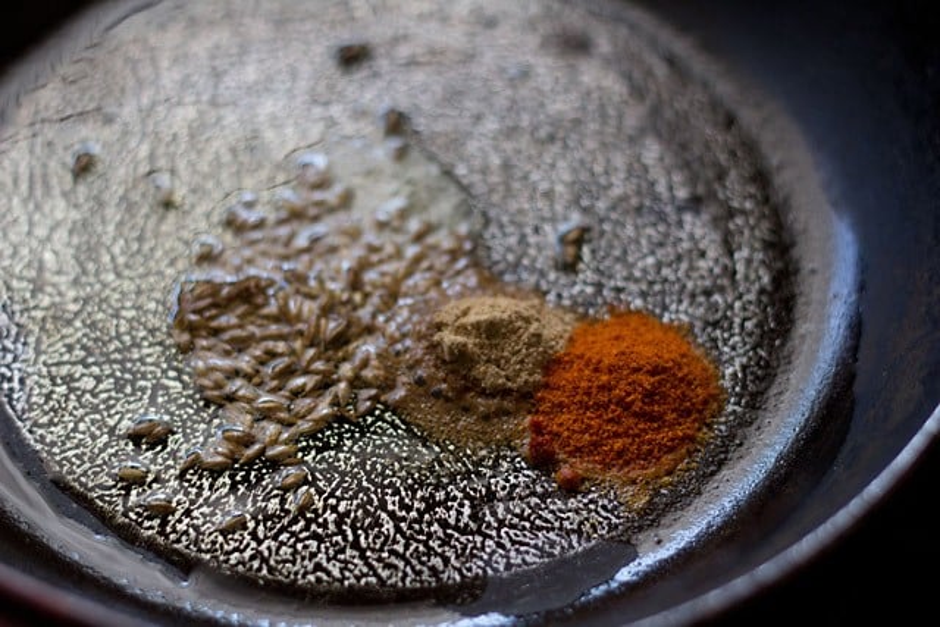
### 9 centimetres wide hole, the pile of cumin seeds pass or not
Return a boolean.
True

### What's the grasp width for the mound of ground spice at (x=622, y=401)? Roughly is fine.
3 centimetres

### Measured side to side, is the brown spice powder at (x=482, y=367) larger than 4.2 centimetres? Return a boolean.
False

